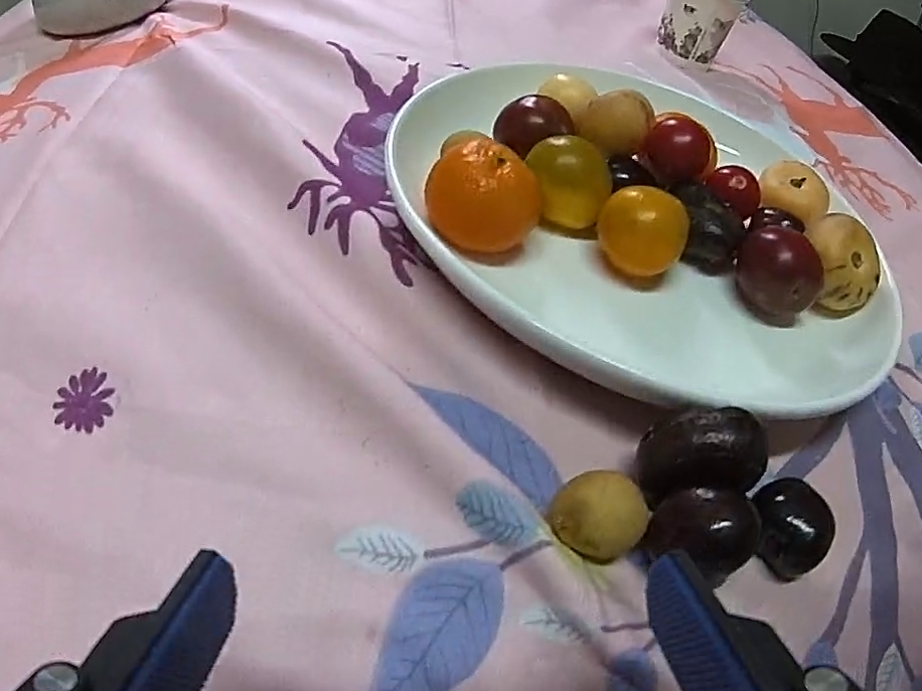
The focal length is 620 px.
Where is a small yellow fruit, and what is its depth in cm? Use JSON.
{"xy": [598, 516], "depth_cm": 16.8}
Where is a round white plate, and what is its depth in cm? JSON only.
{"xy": [681, 339], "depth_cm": 23.7}
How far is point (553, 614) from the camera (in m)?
0.166
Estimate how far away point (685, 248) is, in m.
0.260
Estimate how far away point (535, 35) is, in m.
0.445
